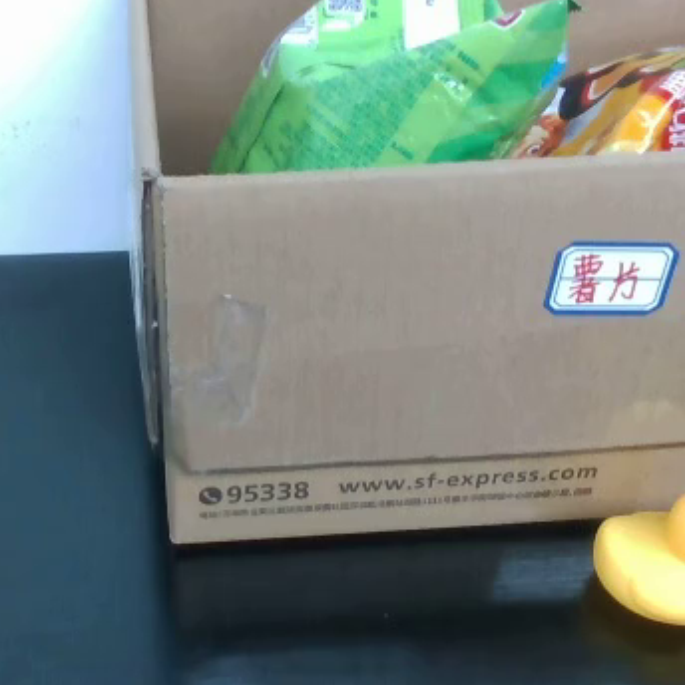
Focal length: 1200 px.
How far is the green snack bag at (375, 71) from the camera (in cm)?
43.1
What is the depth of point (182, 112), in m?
0.55
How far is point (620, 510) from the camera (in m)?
0.45
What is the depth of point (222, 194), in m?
0.35
